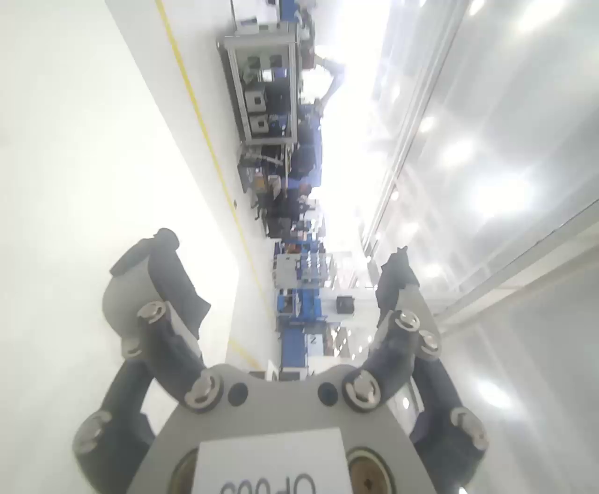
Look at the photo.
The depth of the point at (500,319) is 323 centimeters.
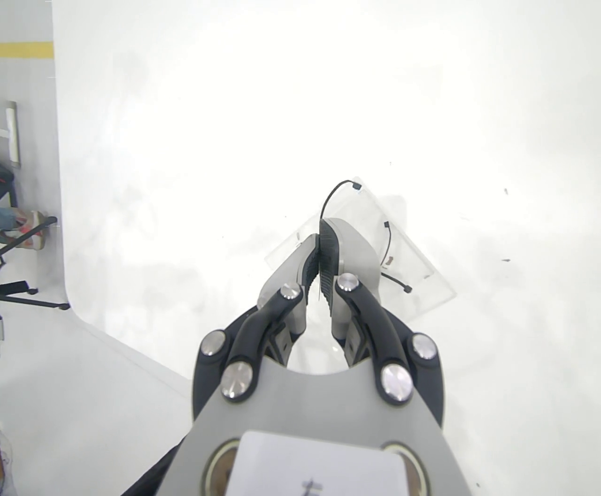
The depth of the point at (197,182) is 23 centimeters.
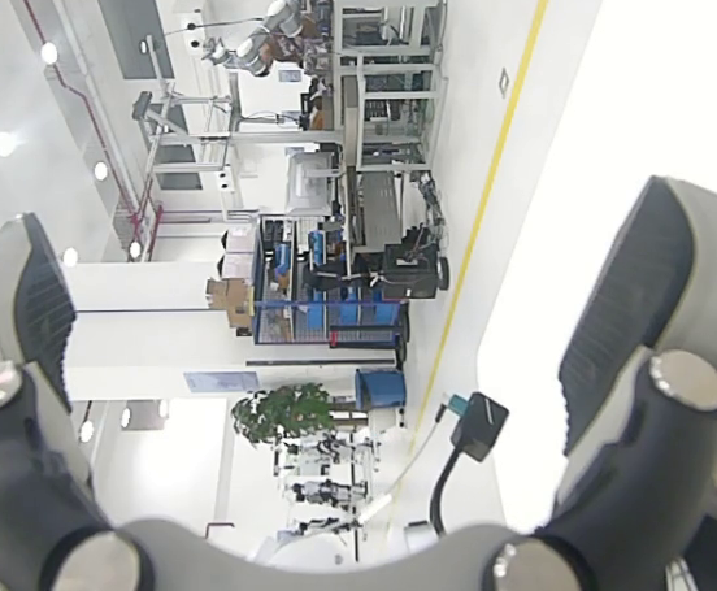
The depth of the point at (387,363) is 615 centimeters.
